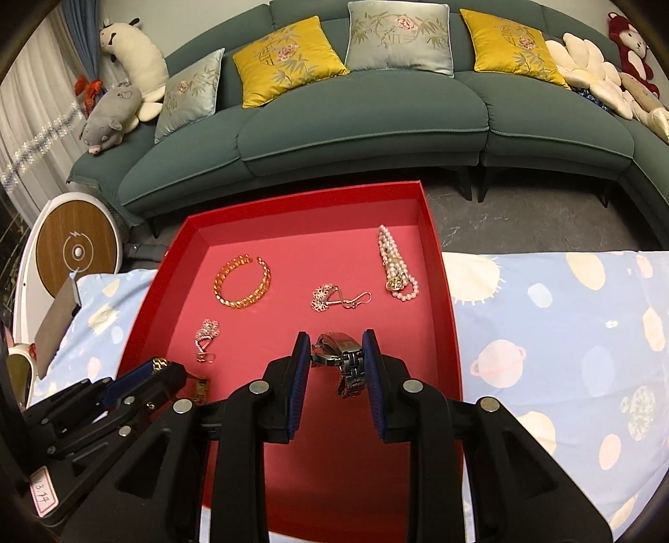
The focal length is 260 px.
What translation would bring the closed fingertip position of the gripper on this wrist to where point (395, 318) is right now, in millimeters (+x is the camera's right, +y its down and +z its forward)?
(42, -3, 49)

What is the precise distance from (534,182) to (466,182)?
0.371 m

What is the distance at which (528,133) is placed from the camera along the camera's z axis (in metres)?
0.455

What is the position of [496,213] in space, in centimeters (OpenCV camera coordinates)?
(52.7, -18.9, 70.9)

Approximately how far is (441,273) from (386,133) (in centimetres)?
53.8

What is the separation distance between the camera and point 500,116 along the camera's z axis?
18.38 inches

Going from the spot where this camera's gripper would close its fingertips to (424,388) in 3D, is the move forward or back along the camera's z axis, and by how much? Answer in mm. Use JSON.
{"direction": "back", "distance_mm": 53}

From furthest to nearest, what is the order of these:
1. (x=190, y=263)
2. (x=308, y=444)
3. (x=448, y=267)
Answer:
(x=190, y=263), (x=448, y=267), (x=308, y=444)

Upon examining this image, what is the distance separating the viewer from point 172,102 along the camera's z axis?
0.824 m

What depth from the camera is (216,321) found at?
0.684 feet

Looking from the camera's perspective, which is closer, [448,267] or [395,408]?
[395,408]

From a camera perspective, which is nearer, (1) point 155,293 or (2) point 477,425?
(2) point 477,425

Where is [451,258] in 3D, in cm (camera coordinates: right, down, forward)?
(9.6, -1.0, 19.6)

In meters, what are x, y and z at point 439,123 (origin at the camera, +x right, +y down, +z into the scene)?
(0.256, -0.361, 0.517)

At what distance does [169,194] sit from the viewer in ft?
2.476

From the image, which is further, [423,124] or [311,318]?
[423,124]

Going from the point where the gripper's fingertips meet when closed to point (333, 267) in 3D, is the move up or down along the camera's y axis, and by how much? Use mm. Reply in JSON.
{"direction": "up", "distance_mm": 39}

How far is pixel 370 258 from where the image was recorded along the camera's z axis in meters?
0.215

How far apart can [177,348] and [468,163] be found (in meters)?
0.796

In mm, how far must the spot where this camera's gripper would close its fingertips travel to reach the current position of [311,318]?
68

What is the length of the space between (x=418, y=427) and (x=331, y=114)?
67.4 centimetres

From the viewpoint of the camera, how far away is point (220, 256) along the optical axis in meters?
0.260

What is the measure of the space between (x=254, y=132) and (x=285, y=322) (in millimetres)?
640

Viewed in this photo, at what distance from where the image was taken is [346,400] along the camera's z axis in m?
0.150

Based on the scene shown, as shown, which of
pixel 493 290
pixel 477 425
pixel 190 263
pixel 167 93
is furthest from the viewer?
pixel 167 93

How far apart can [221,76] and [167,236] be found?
824 mm

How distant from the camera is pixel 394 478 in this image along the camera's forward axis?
111 millimetres
